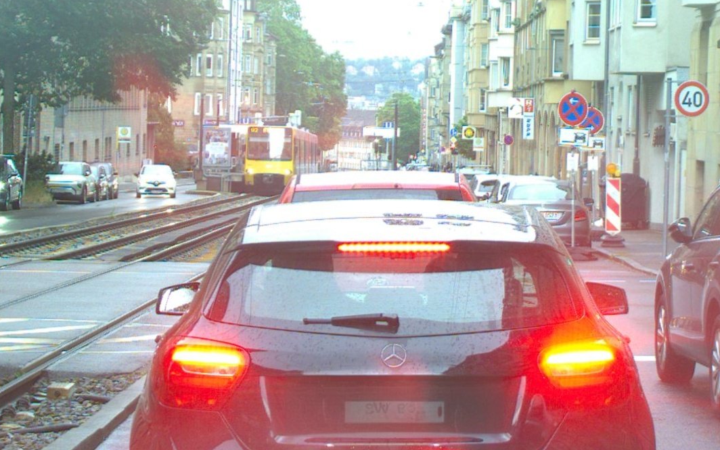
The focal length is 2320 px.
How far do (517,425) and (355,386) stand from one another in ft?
1.76

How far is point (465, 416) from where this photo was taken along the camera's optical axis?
24.2ft

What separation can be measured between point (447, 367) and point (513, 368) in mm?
210

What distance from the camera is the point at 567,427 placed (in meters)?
7.43

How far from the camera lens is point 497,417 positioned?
7.37 m

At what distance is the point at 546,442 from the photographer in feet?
24.2

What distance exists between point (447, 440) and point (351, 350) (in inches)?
16.5

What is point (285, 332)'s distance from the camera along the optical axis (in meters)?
7.44

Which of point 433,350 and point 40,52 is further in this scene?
point 40,52

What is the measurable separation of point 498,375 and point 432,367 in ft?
0.71

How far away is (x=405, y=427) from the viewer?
738 cm

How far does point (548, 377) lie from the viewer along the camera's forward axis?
7.45 m

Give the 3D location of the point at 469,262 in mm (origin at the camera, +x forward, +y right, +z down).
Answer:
(7506, 355, 122)

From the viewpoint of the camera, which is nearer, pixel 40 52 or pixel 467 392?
pixel 467 392

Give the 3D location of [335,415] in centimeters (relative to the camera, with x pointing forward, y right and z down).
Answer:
(742, -8, 60)

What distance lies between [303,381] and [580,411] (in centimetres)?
89

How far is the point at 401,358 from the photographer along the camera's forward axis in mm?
7391

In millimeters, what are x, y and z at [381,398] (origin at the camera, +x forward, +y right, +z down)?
(7386, 68, 550)

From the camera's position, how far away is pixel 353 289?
749 centimetres

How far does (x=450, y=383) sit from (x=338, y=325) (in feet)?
1.33
